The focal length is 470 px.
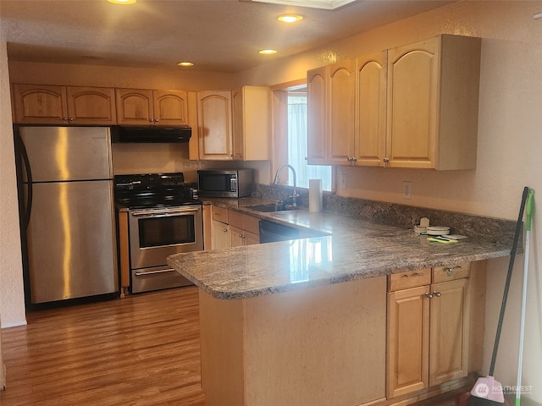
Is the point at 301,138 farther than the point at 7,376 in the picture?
Yes

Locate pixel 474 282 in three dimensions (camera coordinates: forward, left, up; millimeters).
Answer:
(2678, -1148, -446)

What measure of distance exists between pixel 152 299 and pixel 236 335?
266 cm

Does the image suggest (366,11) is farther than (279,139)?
No

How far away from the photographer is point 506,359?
269cm

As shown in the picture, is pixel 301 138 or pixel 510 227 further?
pixel 301 138

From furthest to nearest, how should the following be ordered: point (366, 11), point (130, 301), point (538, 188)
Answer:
point (130, 301) > point (366, 11) > point (538, 188)

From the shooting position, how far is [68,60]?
4637 millimetres

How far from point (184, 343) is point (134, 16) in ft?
7.54

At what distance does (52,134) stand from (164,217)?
1287 mm

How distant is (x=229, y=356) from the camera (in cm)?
221

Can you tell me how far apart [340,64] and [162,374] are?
7.83 ft

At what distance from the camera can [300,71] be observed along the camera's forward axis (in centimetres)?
437

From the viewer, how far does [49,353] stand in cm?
337

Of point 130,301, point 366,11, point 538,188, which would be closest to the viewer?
point 538,188

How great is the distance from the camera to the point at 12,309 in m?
3.90

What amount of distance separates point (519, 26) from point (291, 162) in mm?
2896

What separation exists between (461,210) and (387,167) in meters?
0.52

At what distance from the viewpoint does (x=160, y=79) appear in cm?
529

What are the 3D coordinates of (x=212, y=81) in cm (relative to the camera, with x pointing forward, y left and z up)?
(557, 69, 143)

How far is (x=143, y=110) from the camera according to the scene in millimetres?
4914

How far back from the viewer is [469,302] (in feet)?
8.77

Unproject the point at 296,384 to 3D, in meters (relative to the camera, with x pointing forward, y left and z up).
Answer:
(2.23, -0.12, -0.85)
